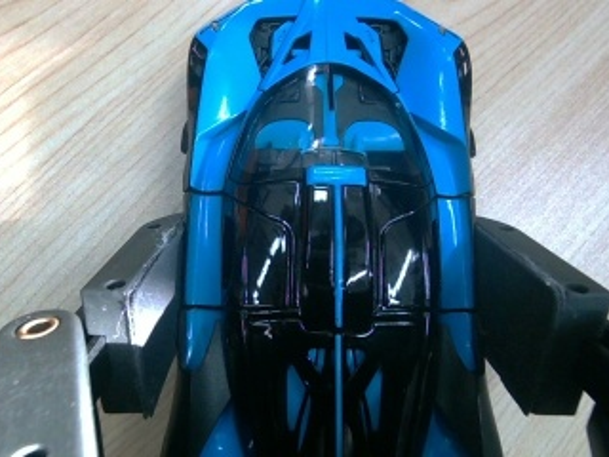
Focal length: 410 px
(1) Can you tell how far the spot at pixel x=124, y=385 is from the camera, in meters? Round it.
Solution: 0.07 m
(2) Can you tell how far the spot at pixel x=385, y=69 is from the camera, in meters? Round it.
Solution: 0.09 m
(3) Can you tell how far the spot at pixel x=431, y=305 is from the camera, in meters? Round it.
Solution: 0.08 m
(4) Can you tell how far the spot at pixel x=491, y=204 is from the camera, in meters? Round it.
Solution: 0.12 m
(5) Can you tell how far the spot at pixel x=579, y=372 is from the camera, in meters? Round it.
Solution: 0.07 m
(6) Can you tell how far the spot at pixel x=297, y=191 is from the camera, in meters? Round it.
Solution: 0.08 m
